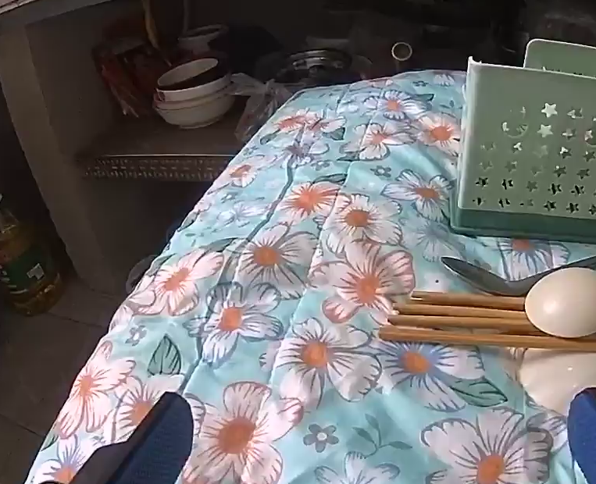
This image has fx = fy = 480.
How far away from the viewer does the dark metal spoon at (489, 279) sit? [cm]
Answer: 30.9 centimetres
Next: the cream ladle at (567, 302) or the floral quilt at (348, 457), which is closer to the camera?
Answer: The floral quilt
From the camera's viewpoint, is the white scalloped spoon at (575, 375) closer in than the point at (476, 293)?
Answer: Yes
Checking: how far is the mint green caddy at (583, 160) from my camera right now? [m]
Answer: 0.289 metres
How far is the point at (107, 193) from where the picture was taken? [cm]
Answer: 101.5 centimetres
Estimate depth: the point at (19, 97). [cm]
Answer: 81.6 centimetres
